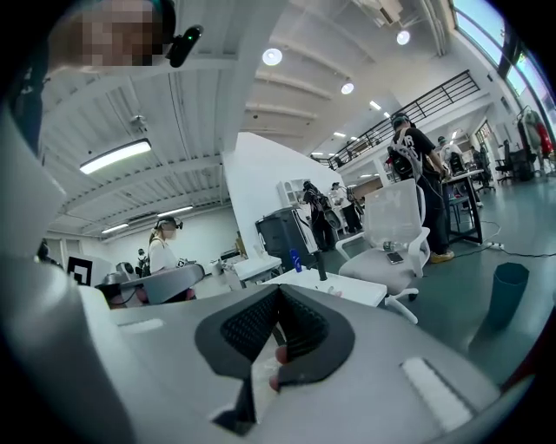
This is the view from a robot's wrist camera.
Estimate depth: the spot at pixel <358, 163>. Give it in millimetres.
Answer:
4990 mm
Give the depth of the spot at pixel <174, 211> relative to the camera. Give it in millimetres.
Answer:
3494 mm
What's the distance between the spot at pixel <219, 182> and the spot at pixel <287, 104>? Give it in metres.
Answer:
4.694 m
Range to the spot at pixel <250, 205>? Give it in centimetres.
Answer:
215.3 cm
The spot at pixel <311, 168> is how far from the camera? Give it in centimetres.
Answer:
391.6 cm
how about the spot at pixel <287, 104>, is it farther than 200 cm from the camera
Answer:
yes
